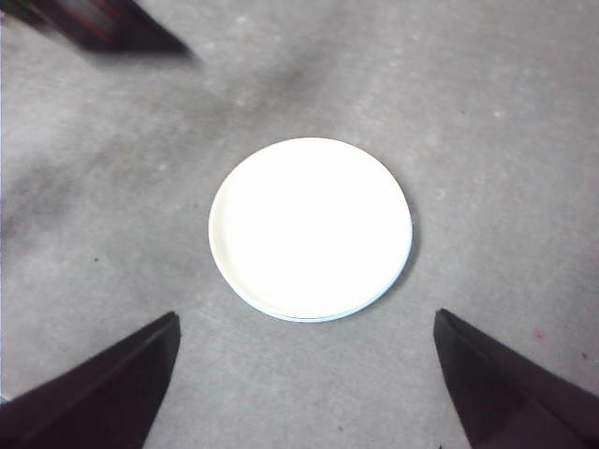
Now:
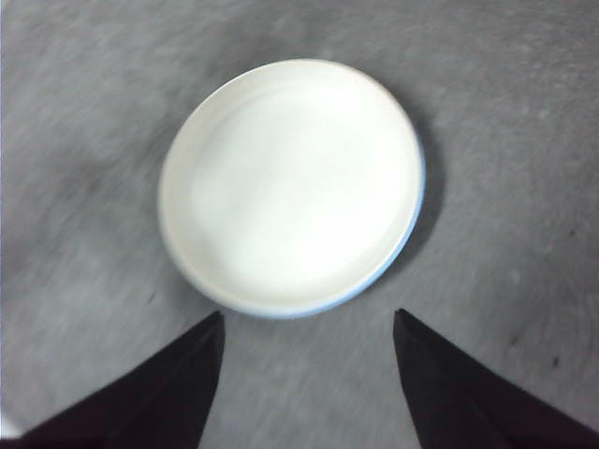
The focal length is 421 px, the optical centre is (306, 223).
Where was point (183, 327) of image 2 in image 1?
[124, 276]
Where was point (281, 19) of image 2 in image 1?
[209, 81]
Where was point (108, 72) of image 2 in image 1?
[65, 103]
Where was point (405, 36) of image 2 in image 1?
[292, 98]
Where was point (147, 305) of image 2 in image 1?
[92, 263]
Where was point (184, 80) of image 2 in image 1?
[132, 113]
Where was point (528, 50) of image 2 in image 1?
[361, 111]
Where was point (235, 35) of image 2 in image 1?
[174, 87]
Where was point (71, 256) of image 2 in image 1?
[22, 233]
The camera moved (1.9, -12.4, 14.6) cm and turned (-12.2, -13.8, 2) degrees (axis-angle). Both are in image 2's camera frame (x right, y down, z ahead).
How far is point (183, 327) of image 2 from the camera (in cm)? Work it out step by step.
Match in image 1: (124, 276)
Lens distortion: small
With the camera's turn undone = (124, 276) rotated by (12.2, 13.8, -2) degrees = (236, 189)
Shift in y = 189 - 327 = -138 px
Pixels from centre = 189 - 223 = -34 px
Depth = (focal length * move down - pixels from centre * move ahead) / shift = (421 * (-12.4) - (-34) * 14.6) / (-138) = (-5220.4 - (-496.4)) / (-138) = -4724 / (-138) = 34.2 cm
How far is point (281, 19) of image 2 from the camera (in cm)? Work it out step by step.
Match in image 1: (209, 81)
Lens distortion: small
With the camera's turn undone = (209, 81) rotated by (12.2, 13.8, -2) degrees = (301, -21)
Shift in y = -21 - 19 = -40 px
Pixels from centre = -21 - 223 = -244 px
Depth = (focal length * move down - pixels from centre * move ahead) / shift = (421 * (-12.4) - (-244) * 14.6) / (-40) = (-5220.4 - (-3562.4)) / (-40) = -1658 / (-40) = 41.5 cm
